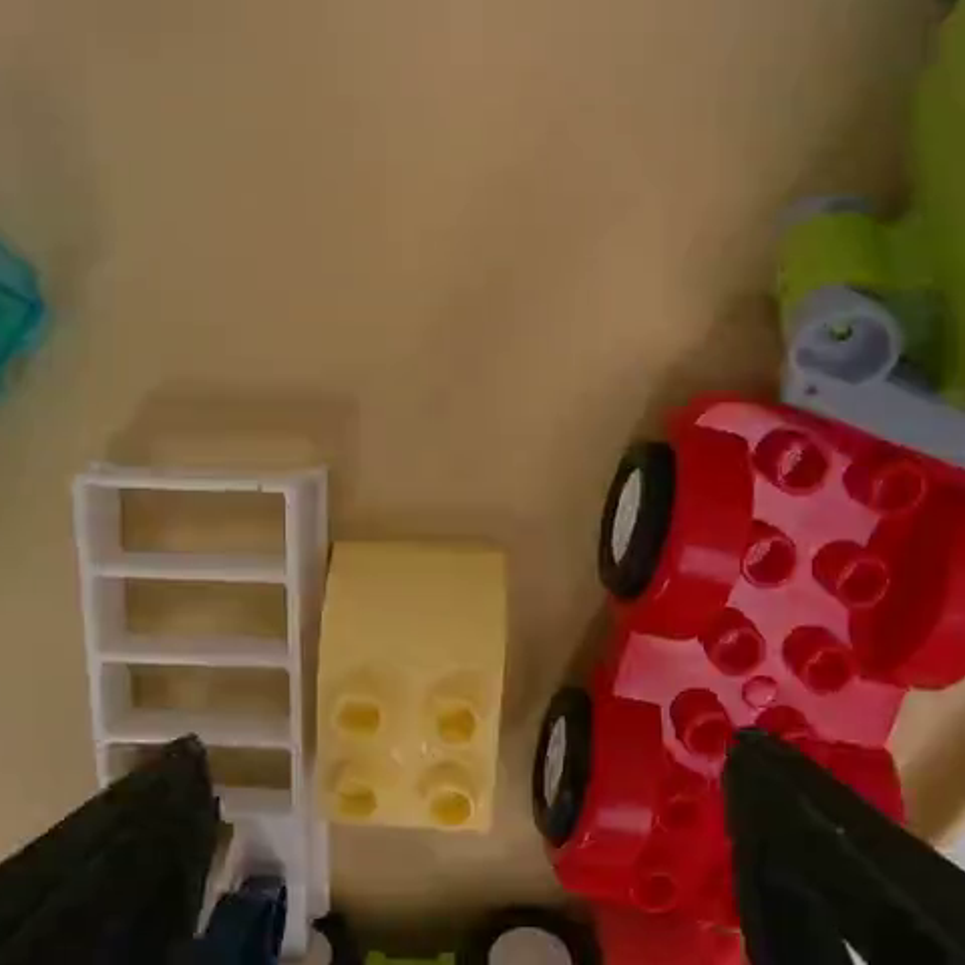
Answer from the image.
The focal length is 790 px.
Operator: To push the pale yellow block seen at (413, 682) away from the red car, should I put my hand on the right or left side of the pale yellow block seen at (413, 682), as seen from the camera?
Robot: right
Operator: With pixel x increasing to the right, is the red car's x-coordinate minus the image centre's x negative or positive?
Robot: positive
